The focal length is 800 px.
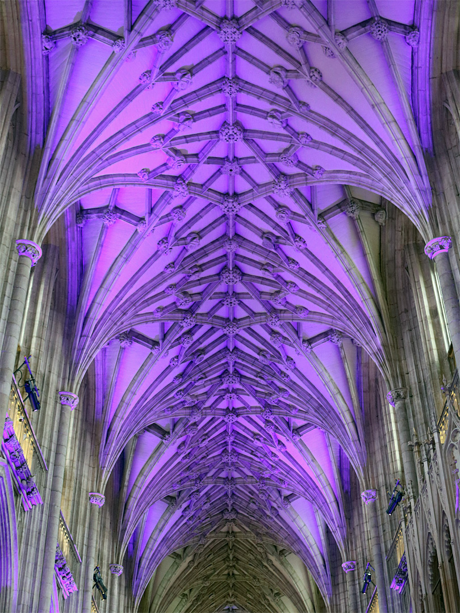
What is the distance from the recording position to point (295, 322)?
2850 cm

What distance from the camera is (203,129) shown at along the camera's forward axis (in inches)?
879

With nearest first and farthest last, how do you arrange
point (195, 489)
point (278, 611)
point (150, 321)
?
point (150, 321)
point (195, 489)
point (278, 611)

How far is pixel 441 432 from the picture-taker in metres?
18.1

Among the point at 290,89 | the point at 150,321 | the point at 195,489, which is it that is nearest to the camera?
the point at 290,89

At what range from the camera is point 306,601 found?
43719 mm

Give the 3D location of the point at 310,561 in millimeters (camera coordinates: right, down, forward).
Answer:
(3933, 12405, 38656)

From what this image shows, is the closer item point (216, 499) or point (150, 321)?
point (150, 321)

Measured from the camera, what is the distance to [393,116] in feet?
65.0

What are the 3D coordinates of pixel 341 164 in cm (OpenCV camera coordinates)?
(304, -388, 2180)

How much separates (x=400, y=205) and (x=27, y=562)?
40.8ft

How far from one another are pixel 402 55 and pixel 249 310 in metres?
11.8

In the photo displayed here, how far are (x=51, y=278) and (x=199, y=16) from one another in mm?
8352

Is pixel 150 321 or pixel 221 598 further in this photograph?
pixel 221 598

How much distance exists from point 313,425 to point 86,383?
33.0ft

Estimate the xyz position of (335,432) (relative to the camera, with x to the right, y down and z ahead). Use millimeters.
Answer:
(3863, 4588, 29016)

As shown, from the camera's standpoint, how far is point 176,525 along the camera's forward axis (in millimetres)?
40438

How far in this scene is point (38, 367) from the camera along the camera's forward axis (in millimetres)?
21062

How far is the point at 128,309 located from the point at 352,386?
875 centimetres

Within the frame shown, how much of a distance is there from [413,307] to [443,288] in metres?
5.68

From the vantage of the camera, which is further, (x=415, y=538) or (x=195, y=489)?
(x=195, y=489)

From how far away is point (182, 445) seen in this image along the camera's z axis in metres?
35.1

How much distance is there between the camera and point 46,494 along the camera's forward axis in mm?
20438
